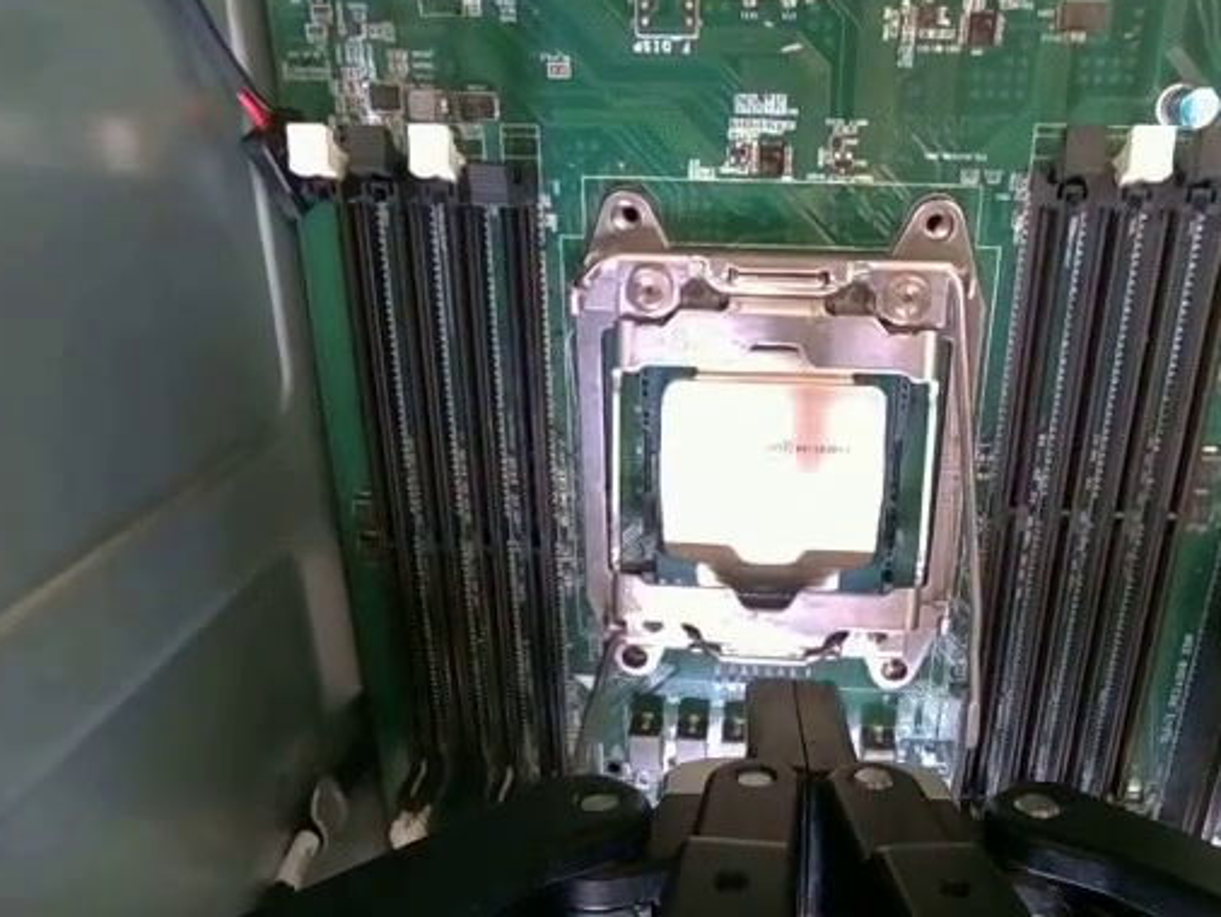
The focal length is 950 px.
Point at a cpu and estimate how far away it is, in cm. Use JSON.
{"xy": [770, 462], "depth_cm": 18.1}
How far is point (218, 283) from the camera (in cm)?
15.9
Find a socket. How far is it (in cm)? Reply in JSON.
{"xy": [780, 288], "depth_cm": 17.1}
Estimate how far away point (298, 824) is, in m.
0.202
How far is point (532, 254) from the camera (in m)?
0.173
